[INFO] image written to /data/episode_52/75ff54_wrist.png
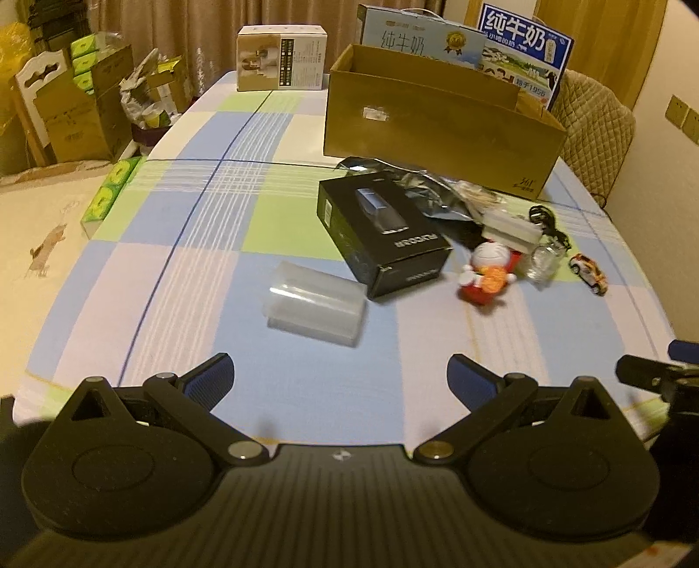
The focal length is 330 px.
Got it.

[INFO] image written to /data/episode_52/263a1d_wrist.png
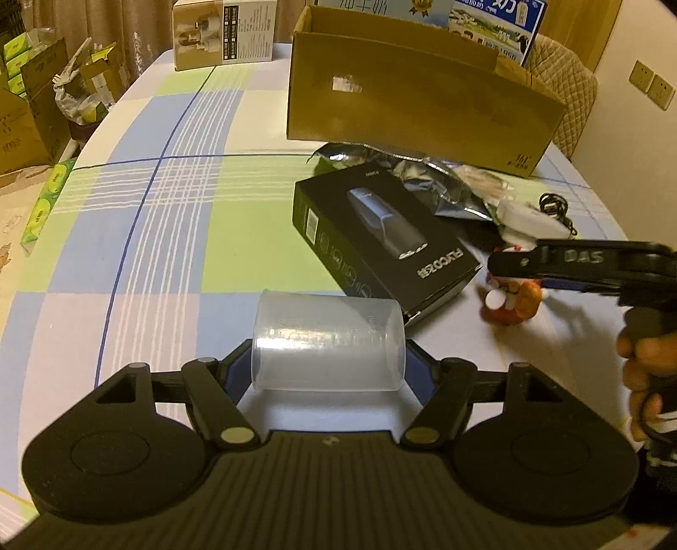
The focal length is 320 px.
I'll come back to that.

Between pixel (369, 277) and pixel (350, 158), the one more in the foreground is pixel (369, 277).
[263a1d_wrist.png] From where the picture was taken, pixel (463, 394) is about 7.6 centimeters away.
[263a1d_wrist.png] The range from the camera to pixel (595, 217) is 35.6 centimeters.
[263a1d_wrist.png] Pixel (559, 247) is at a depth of 14.3 centimeters.
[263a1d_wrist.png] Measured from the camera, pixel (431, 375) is 10.8 centimeters away.
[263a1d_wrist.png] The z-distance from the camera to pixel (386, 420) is 17.4 centimeters.
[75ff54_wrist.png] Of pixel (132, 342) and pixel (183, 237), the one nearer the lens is pixel (132, 342).
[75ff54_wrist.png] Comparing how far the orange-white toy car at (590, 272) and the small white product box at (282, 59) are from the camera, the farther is the small white product box.
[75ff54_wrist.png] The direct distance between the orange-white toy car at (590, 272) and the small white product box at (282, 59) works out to 64.6 centimeters.
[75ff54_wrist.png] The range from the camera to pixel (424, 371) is 24.3 centimeters.
